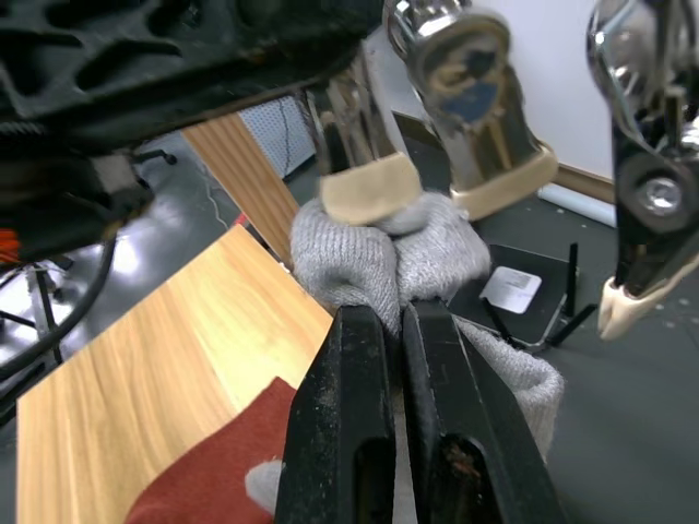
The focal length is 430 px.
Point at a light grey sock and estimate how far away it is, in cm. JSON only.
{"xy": [343, 262], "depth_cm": 8.8}
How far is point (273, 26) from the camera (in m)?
0.068
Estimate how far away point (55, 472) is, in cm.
36.1
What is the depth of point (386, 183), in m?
0.093
